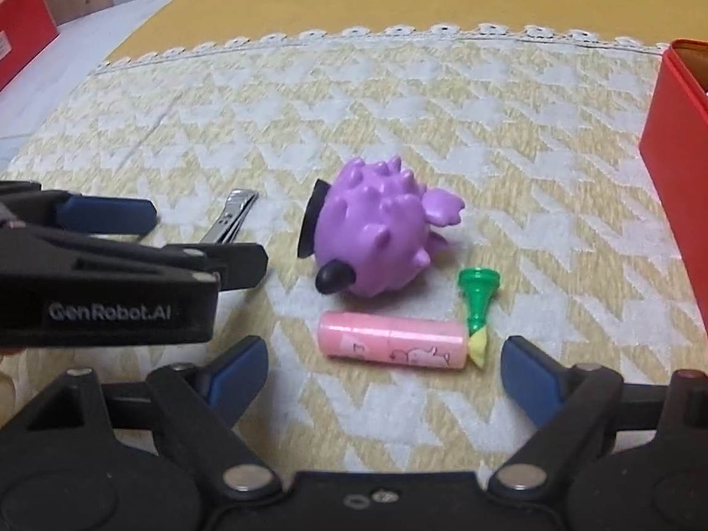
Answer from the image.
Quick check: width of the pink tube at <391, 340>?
1.6 centimetres
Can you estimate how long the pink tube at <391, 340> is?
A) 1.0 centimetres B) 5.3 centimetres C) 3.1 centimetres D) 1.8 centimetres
B) 5.3 centimetres
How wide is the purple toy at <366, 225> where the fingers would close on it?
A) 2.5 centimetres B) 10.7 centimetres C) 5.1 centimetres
C) 5.1 centimetres
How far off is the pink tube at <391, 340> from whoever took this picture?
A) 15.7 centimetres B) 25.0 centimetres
A) 15.7 centimetres
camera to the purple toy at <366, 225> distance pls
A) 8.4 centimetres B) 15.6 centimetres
B) 15.6 centimetres
